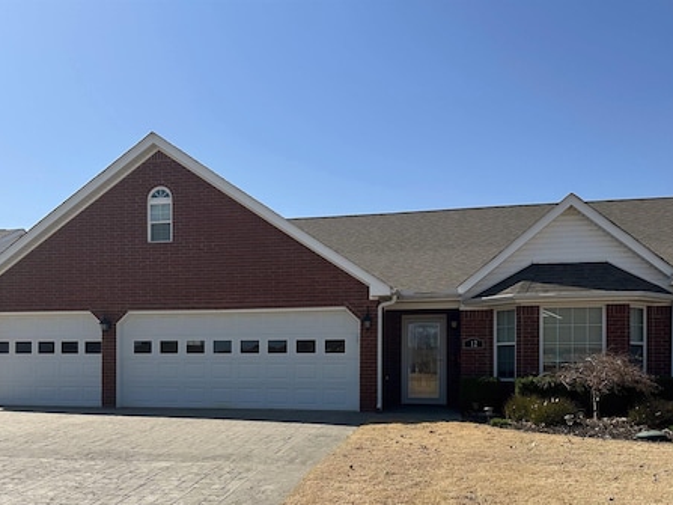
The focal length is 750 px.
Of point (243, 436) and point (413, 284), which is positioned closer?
point (243, 436)

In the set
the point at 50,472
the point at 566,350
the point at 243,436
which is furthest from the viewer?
the point at 566,350

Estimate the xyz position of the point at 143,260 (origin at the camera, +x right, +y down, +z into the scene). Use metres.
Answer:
(-4.97, 0.19, 19.11)

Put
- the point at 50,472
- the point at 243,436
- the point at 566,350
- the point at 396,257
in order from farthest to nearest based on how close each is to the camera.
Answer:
the point at 396,257 > the point at 566,350 > the point at 243,436 > the point at 50,472

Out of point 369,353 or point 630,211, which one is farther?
point 630,211

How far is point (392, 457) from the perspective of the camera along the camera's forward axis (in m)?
11.5

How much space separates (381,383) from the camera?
17985mm

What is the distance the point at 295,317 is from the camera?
731 inches

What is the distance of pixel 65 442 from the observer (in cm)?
1315

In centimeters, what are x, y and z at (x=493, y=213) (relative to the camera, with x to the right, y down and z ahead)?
(490, -123, 2381)

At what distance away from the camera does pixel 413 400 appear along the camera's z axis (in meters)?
20.4

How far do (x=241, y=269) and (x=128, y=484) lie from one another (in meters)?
9.39

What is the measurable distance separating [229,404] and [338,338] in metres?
3.22

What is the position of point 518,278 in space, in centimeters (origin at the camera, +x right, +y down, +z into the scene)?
(433, 61, 1814)

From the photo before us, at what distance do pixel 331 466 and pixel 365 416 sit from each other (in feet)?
20.8

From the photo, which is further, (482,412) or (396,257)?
(396,257)

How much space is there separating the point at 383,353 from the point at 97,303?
7.49 m

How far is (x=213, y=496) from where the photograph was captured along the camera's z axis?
8951 mm

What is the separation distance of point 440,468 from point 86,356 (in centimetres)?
1194

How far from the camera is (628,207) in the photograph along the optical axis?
74.3ft

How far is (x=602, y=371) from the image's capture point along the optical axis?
1525 cm

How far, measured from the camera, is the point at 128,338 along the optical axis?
19.3m

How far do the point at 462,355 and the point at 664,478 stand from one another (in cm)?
863
